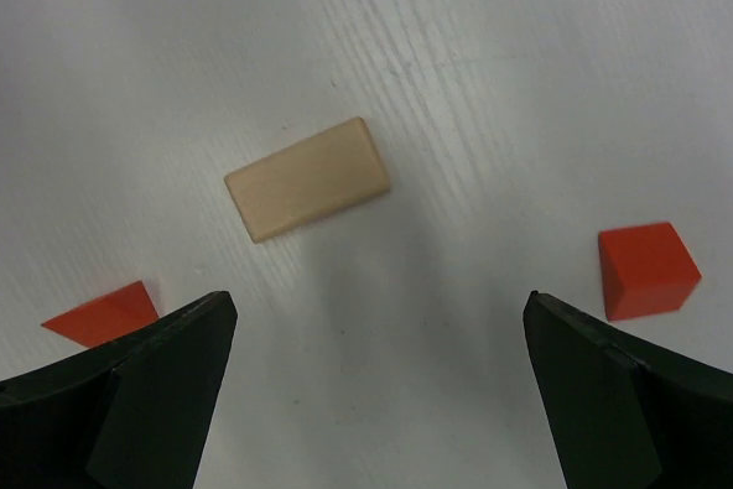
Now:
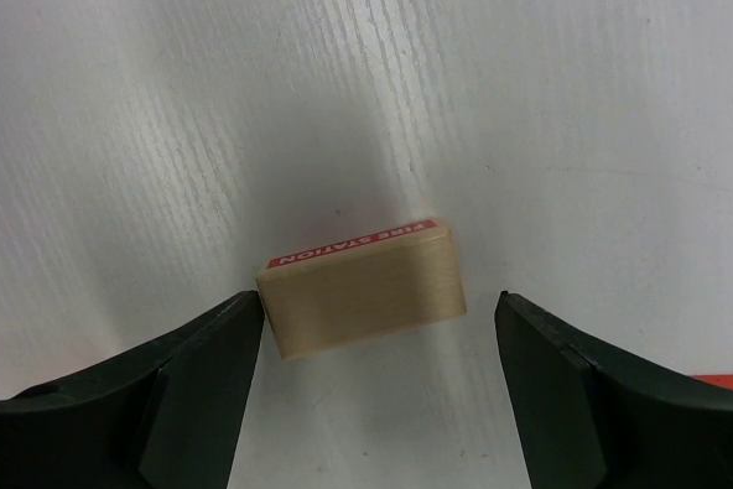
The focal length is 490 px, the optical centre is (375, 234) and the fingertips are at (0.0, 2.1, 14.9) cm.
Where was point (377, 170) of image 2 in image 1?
[308, 92]
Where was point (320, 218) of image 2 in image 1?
[270, 135]
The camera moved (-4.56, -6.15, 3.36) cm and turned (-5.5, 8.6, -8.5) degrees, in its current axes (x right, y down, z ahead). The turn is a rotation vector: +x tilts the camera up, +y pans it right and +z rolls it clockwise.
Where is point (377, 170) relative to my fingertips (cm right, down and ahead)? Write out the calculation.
Match in image 1: (308, 92)
Lens distortion: small
With the camera's turn undone = (308, 92) rotated by (5.5, -8.6, 8.5) degrees = (255, 20)
Shift in y = 20 − 170 = -150 px
Pixels from centre = 20 − 234 = -214 px
Depth = (focal length × move down − pixels from centre × move ahead) / shift = (490 × (-6.15) − (-214) × 3.36) / (-150) = (-3013.5 − (-719.04)) / (-150) = -2294.46 / (-150) = 15.3 cm
Right of the camera = (x − centre x) × depth / focal length = (377 − 375) × 15.3 / 490 = 0.1 cm
Down from the camera = (y − centre y) × depth / focal length = (170 − 234) × 15.3 / 490 = -2.0 cm
From the fingertips = (right, down, depth) − fingertips = (0.1, -2.0, 15.3) − (0.0, 2.1, 14.9) = (0.1, -4.1, 0.4) cm
Between the fingers? no
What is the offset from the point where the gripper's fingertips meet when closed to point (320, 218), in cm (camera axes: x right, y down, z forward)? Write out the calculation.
Match in image 1: (270, 135)
Lens distortion: small
With the camera's turn undone = (270, 135) rotated by (5.5, -8.6, 8.5) degrees = (207, 58)
Shift in y = 58 − 218 = -160 px
Pixels from centre = 58 − 234 = -176 px
Depth = (focal length × move down − pixels from centre × move ahead) / shift = (490 × (-6.15) − (-176) × 3.36) / (-160) = (-3013.5 − (-591.36)) / (-160) = -2422.14 / (-160) = 15.1 cm
Right of the camera = (x − centre x) × depth / focal length = (320 − 375) × 15.1 / 490 = -1.7 cm
Down from the camera = (y − centre y) × depth / focal length = (218 − 234) × 15.1 / 490 = -0.5 cm
From the fingertips = (right, down, depth) − fingertips = (-1.7, -0.5, 15.1) − (0.0, 2.1, 14.9) = (-1.7, -2.6, 0.2) cm
Between the fingers? no
